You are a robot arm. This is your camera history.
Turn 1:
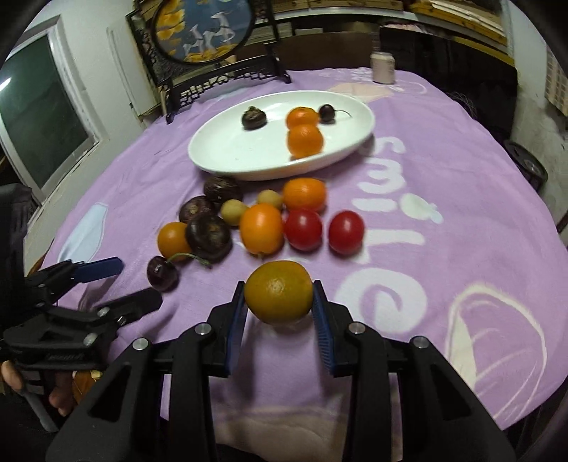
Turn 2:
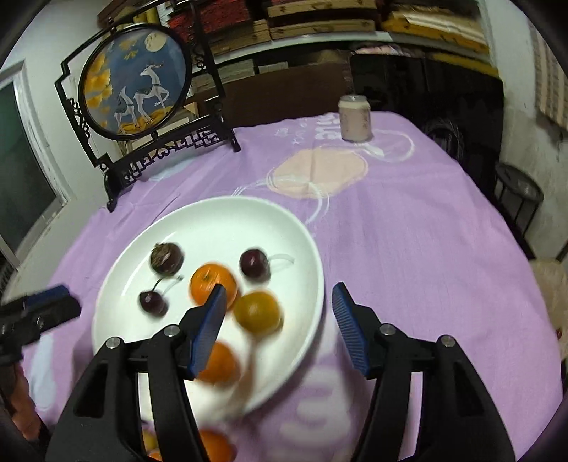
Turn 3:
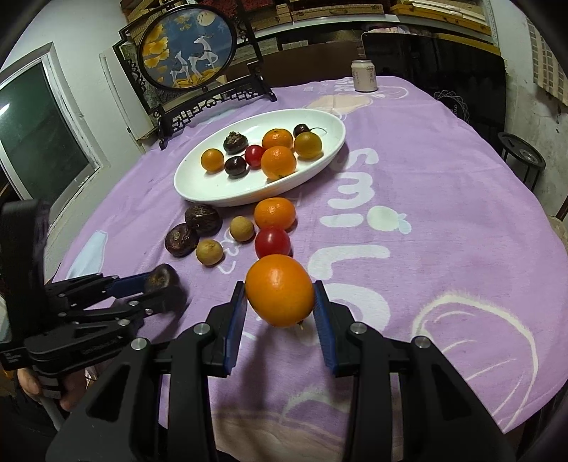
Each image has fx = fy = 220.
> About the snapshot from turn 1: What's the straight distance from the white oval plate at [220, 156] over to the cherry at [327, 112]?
Roughly 161 millimeters
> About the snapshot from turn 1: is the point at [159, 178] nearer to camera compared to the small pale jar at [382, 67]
Yes
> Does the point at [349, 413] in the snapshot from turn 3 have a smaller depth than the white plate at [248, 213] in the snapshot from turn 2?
Yes
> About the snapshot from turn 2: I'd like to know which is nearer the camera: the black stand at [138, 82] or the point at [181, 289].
The point at [181, 289]
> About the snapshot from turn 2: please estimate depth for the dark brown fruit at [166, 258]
Roughly 220 millimeters
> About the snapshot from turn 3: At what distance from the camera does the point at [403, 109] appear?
Roughly 327 millimeters
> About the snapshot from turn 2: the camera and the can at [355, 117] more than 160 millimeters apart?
Yes
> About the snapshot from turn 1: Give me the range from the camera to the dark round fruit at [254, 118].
Roughly 304 millimeters
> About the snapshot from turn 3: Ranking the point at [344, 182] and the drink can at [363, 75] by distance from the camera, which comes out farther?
The drink can at [363, 75]
